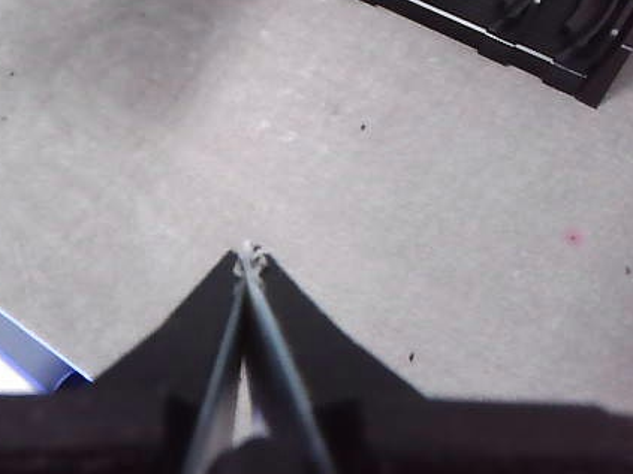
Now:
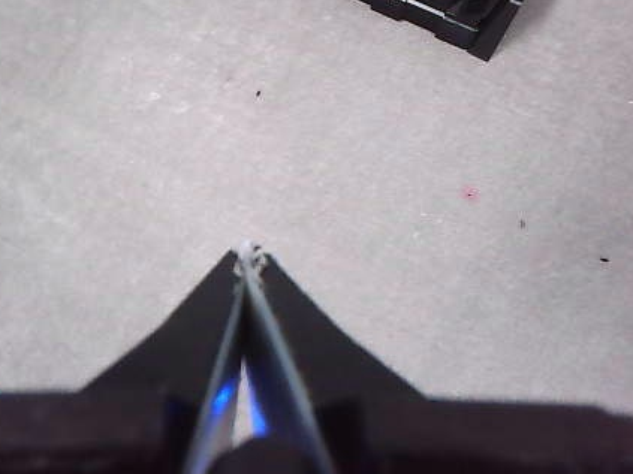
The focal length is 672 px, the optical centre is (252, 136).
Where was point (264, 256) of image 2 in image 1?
on the gripper
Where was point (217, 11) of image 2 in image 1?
[327, 50]
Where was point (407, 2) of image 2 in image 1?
[515, 47]
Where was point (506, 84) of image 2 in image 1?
[614, 131]
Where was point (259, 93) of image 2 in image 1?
[364, 127]
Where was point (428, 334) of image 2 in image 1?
[526, 373]
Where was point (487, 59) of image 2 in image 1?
[595, 105]
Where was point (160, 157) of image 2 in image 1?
[267, 181]
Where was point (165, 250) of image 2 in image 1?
hidden
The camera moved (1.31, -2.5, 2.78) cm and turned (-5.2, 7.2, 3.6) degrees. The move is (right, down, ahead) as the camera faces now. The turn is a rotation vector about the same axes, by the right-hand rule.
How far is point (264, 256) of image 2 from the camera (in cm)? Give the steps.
In image 1: it moves with the camera, so can't triangulate
Depth ~ 13.0 cm
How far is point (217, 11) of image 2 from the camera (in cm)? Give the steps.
In image 1: (327, 50)
Lens distortion: small
Corrected for the turn = (327, 50) rotated by (5.2, -7.2, -3.6) degrees = (235, -14)
Disparity in y = -14 - 11 = -25 px
Pixels from centre = -14 - 136 = -150 px
Depth = (focal length * move down - pixels from centre * move ahead) / disparity = (672 * (-2.5) - (-150) * 2.78) / (-25) = (-1680 - (-417)) / (-25) = -1263 / (-25) = 50.5 cm
